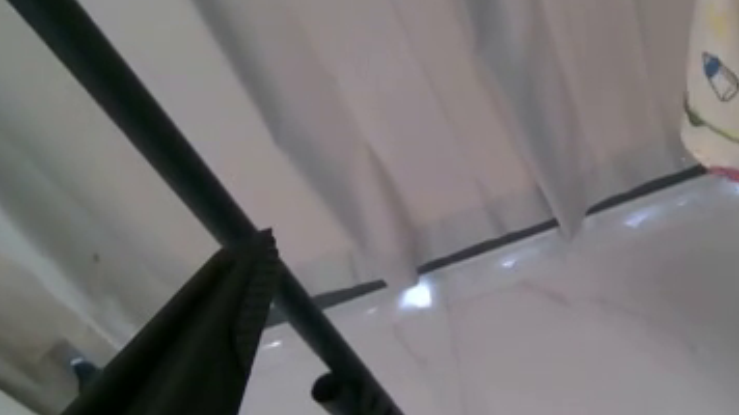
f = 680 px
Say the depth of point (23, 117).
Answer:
1.20 meters.
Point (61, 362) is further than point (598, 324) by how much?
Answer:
0.42 meters.
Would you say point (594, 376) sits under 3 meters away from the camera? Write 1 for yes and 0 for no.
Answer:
1
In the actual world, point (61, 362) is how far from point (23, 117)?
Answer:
0.70 meters.
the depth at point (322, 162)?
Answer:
1.30 meters.
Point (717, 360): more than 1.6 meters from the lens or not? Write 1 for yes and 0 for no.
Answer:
0
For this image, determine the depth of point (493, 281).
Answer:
1.41 meters.
